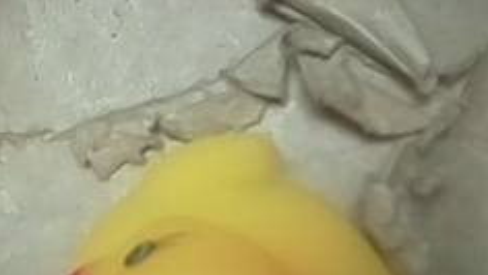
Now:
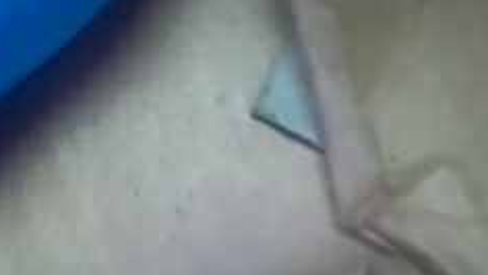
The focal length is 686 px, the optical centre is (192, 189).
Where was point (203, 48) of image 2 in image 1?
out of view
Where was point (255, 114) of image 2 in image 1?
out of view
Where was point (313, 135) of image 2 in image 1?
out of view
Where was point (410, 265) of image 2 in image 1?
[326, 36]
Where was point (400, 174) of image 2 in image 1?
out of view
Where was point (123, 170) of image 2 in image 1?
out of view
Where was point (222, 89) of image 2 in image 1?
out of view
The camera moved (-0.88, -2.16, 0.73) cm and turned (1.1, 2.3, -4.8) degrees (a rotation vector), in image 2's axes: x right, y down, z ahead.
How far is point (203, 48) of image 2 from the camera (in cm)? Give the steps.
Same point in image 1: out of view, so can't triangulate
Depth by eye ≈ 7.1 cm
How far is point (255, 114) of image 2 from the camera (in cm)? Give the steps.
Same point in image 1: out of view, so can't triangulate
Depth by eye ≈ 7.0 cm
